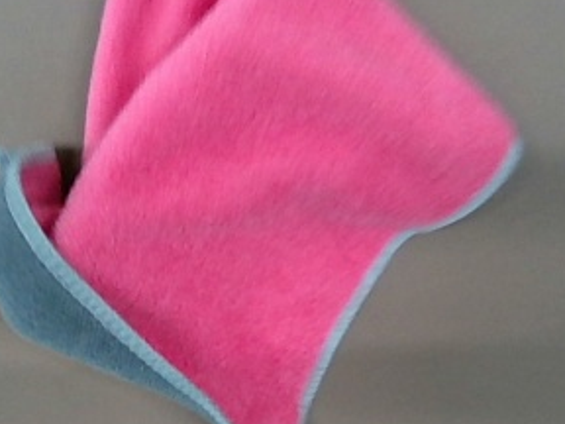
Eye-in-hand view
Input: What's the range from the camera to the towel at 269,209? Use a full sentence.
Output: From where the picture was taken, the towel at 269,209 is about 10.9 in away.
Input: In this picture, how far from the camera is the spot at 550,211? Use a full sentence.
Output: In this image, the depth of the spot at 550,211 is roughly 11.9 in.
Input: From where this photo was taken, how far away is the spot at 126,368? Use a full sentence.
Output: Judging by eye, the spot at 126,368 is 10.4 in from the camera.
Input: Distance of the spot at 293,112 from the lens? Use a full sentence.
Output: From the lens, the spot at 293,112 is about 10.5 in away.
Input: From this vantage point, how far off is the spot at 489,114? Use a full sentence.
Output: In this image, the depth of the spot at 489,114 is roughly 11.0 in.
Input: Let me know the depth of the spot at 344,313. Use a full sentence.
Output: The range from the camera to the spot at 344,313 is 11.9 in.
